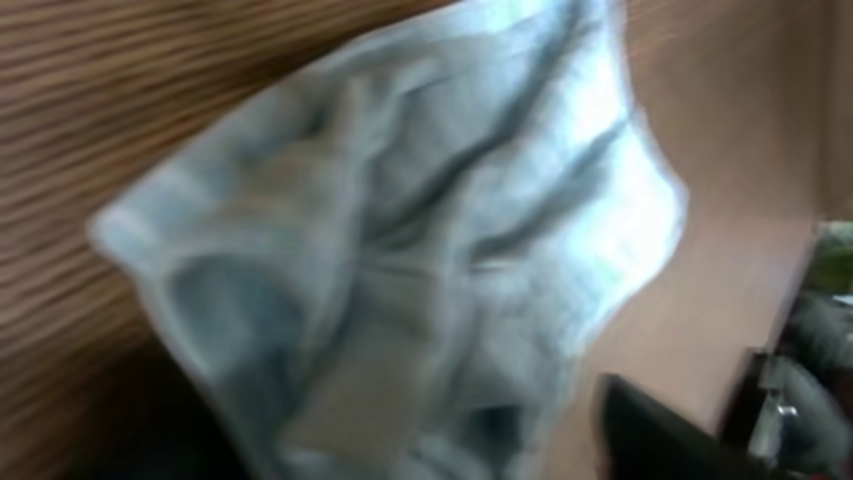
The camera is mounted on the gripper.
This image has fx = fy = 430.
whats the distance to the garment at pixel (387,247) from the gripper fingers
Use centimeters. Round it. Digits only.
4
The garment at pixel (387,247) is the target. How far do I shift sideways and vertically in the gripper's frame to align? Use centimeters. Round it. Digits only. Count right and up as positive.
(-1, 2)
